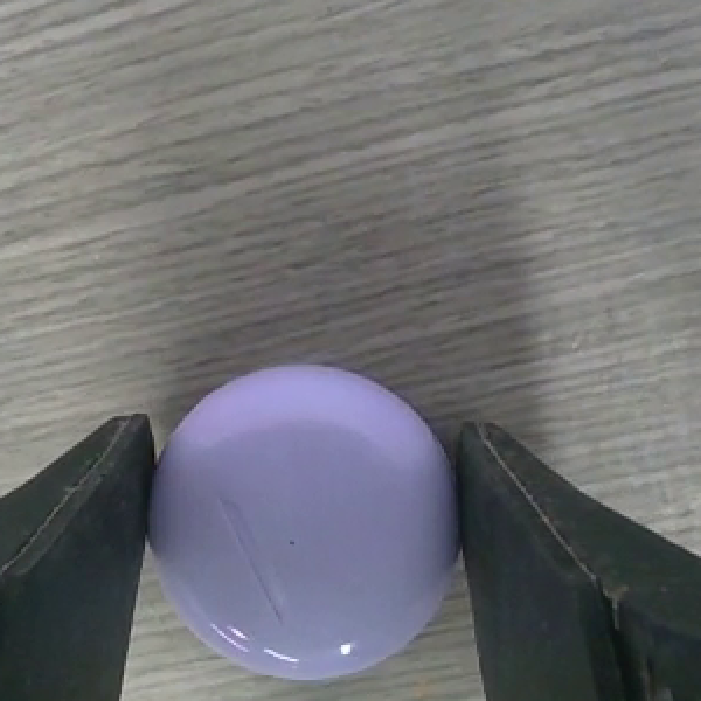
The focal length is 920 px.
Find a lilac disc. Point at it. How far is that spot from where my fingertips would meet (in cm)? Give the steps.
Where the fingertips would meet: pixel (303, 440), depth ≈ 14.9 cm
Lilac disc: pixel (300, 517), depth ≈ 13.5 cm
Forward = object depth - fingertip depth = 13.5 - 14.9 = -1.4 cm
Right of the fingertips ≈ 0.0 cm
Down from the fingertips ≈ 1.0 cm
Distance = sqrt(forward^2 + right^2 + down^2) = sqrt((-1.4)^2 + 0.0^2 + 1.0^2) = 1.7 cm
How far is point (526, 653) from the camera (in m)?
0.103
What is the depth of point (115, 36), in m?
0.152
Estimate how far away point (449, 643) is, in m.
0.156
